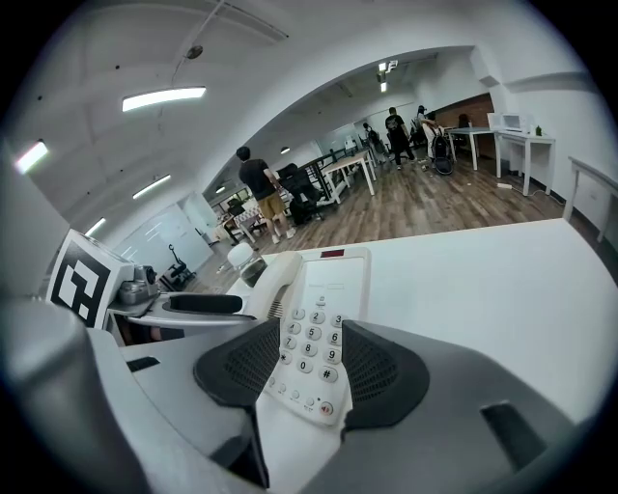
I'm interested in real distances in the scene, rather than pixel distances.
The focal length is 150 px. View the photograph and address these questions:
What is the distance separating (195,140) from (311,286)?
16.412ft

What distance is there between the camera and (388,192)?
222.8 centimetres

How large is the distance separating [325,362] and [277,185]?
7.384 ft

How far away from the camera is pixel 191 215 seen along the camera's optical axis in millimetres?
4057

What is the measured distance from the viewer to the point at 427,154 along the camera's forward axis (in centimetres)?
322.5

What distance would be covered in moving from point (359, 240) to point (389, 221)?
460 mm

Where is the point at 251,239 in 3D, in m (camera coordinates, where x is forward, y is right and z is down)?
(3.222, -1.341, -0.155)

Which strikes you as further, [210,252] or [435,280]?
[210,252]

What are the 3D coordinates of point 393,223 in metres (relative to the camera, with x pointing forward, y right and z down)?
(1.512, 0.954, -0.264)

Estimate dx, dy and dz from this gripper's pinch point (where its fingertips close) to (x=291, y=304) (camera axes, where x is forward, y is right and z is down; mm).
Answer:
(82, -18, 26)

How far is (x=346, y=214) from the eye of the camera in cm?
225.2

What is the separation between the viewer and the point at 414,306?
157 millimetres

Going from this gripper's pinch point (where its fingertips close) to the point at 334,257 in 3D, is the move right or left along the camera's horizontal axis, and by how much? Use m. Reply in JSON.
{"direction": "right", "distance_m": 0.041}

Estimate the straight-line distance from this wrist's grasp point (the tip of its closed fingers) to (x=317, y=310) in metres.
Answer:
0.061

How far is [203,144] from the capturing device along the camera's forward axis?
114.09 inches

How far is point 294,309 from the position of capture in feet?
0.589

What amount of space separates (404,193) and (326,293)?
248.0cm

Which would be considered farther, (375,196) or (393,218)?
(375,196)

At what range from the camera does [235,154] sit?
2967 mm

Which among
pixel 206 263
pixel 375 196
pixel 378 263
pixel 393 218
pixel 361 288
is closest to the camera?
pixel 361 288

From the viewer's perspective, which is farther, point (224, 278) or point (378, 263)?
point (224, 278)

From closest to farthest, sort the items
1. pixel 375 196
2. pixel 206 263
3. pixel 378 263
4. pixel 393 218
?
1. pixel 378 263
2. pixel 393 218
3. pixel 375 196
4. pixel 206 263

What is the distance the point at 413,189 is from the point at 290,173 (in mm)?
1925

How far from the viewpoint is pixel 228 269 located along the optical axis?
2.709 metres

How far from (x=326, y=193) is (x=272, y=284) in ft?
9.422

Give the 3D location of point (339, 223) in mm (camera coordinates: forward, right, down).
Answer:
(2105, 440, -342)

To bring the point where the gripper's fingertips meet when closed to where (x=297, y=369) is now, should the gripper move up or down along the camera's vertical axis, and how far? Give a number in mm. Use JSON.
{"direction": "down", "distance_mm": 77}
